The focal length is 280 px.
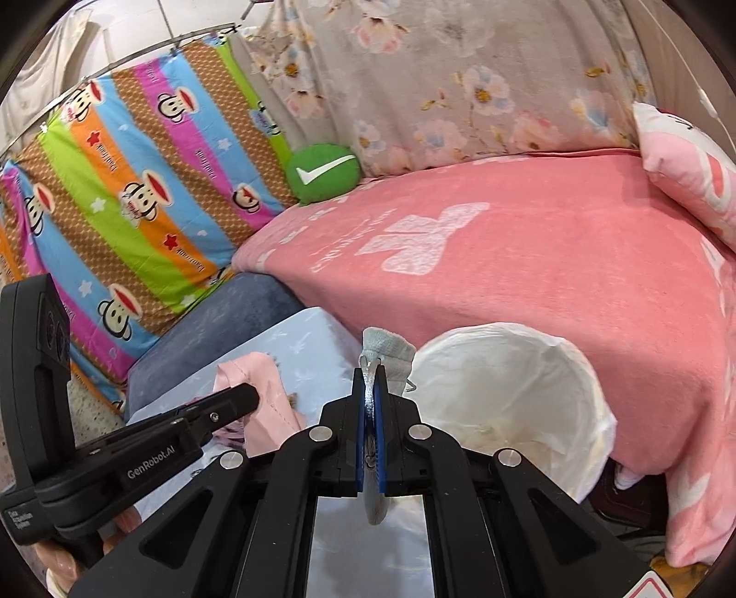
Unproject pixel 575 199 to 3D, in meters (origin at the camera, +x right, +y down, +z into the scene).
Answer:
(0.396, -0.212, 0.416)

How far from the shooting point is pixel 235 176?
105.3cm

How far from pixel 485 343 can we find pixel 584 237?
0.787 ft

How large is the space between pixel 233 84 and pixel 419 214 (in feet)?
3.736

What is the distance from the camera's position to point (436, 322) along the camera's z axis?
417 mm

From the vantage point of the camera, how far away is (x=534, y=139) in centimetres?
64.8

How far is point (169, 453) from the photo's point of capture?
0.076 m

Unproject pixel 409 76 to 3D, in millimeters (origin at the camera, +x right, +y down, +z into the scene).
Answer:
(133, -782, 714)

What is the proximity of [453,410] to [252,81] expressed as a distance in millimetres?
1507

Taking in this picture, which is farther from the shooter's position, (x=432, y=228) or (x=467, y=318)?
(x=432, y=228)

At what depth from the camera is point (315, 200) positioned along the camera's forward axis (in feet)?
4.134

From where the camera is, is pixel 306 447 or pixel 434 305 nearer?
pixel 306 447

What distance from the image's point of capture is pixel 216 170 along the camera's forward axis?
98.0 cm

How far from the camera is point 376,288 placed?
1.602 ft

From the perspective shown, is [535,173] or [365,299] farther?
[535,173]

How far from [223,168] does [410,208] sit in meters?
0.864

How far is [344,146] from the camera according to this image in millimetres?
1206
